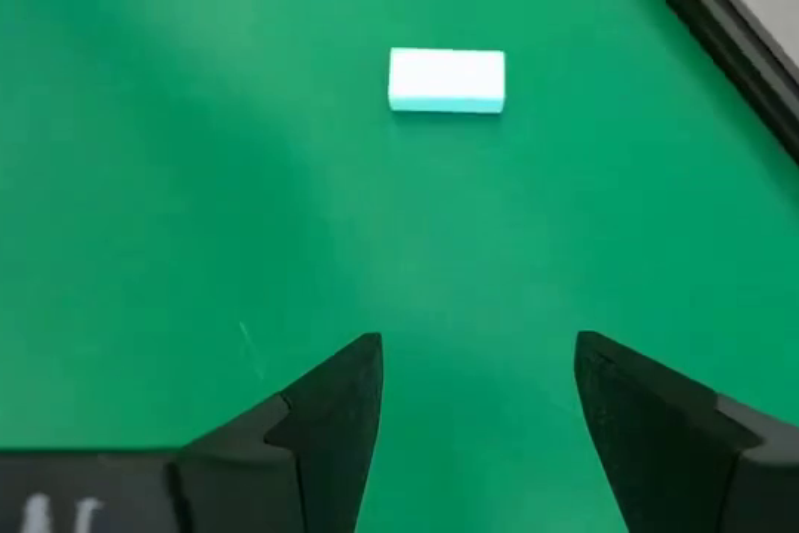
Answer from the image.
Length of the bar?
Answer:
5.9 centimetres
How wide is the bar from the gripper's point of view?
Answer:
3.2 centimetres
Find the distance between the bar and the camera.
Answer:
24.6 centimetres
